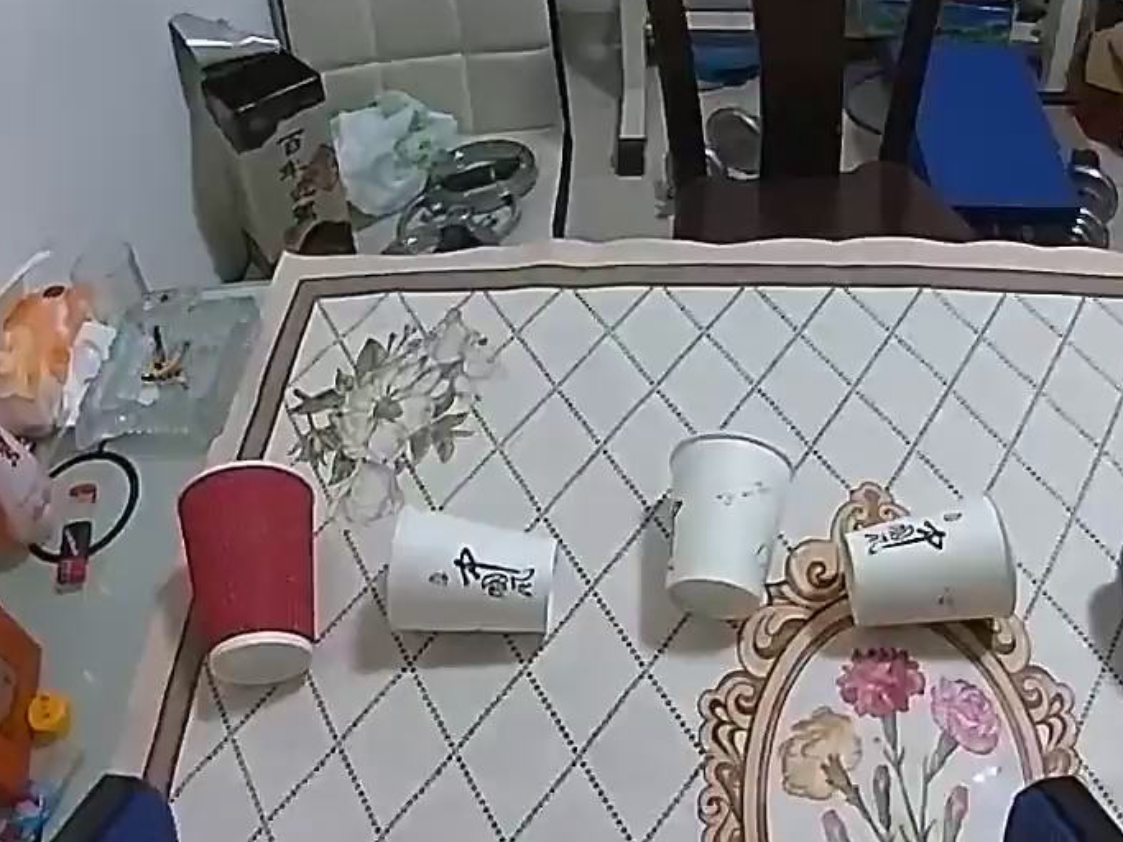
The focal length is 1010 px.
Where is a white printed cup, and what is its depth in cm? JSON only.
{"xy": [918, 569], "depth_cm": 50.8}
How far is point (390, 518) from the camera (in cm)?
62.4
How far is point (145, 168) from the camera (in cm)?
100.4
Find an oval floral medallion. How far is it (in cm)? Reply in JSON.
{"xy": [864, 763], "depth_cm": 49.9}
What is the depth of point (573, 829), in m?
0.493
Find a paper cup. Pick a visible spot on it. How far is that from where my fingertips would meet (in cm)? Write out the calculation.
Where the fingertips would meet: at (581, 744), depth ≈ 13.1 cm
Paper cup: at (725, 481), depth ≈ 54.3 cm
Ahead = object depth − fingertip depth = 54.3 − 13.1 = 41.2 cm
Right of the fingertips ≈ 7.7 cm
Down from the fingertips ≈ -3.5 cm
Distance = √(ahead² + right² + down²) = √(41.2² + 7.7² + (-3.5)²) = 42.1 cm
